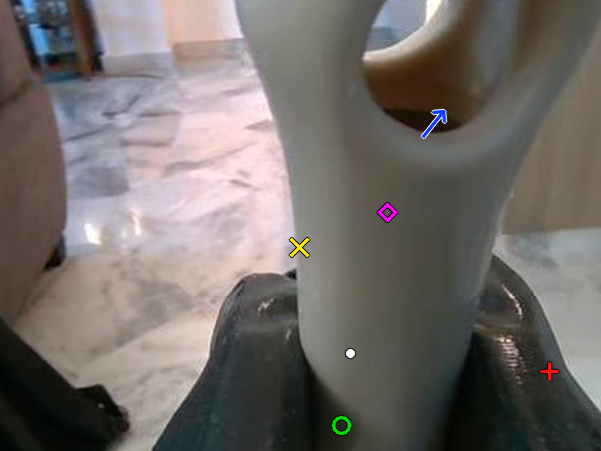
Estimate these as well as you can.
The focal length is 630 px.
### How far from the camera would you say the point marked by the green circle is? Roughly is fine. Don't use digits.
Seven centimetres

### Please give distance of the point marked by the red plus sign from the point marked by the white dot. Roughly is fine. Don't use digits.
Two centimetres

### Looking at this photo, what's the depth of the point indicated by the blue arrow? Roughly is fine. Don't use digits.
Seven centimetres

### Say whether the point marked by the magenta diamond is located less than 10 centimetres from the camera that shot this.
Yes

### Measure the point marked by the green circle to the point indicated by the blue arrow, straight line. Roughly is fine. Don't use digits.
Four centimetres

